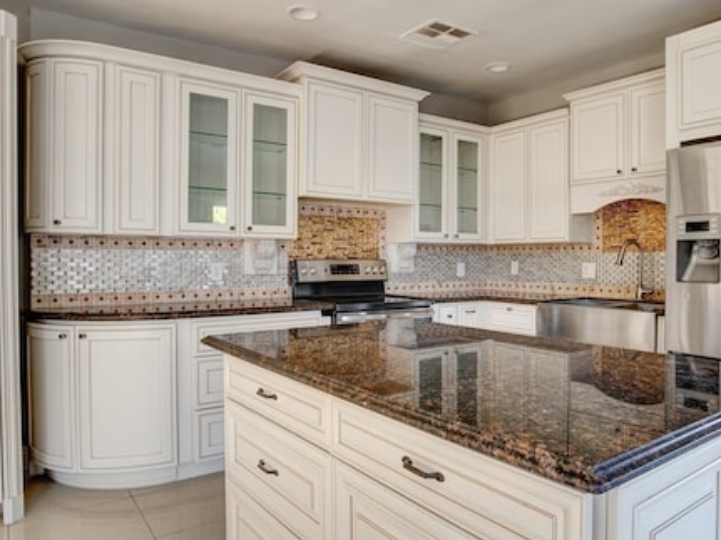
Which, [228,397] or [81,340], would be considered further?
[81,340]

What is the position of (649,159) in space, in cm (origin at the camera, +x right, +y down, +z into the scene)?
(180, -69, 356)

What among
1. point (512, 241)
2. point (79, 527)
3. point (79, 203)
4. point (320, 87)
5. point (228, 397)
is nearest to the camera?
point (228, 397)

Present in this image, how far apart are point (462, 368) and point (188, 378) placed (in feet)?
6.98

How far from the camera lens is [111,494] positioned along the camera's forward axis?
3130mm

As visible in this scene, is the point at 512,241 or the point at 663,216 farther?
the point at 512,241

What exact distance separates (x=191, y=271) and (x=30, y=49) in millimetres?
1460

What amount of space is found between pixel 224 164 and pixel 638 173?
8.44 ft

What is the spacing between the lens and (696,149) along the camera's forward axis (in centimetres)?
283

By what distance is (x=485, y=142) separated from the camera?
191 inches

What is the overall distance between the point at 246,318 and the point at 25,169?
138 cm

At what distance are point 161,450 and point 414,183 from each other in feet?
7.90

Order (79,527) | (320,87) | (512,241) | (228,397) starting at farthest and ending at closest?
1. (512,241)
2. (320,87)
3. (79,527)
4. (228,397)

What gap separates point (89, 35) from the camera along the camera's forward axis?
12.0 feet

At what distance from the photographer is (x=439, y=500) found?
1.16 metres

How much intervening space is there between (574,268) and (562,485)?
3875 mm

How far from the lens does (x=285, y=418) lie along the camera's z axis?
1734 millimetres

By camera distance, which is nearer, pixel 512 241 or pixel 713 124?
pixel 713 124

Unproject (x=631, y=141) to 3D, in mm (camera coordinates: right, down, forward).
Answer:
(1731, -823, 3660)

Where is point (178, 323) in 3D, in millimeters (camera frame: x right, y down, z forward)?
(-955, 283, 3252)

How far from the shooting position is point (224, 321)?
335cm

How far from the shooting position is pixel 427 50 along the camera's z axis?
392 cm

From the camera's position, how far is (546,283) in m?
4.78
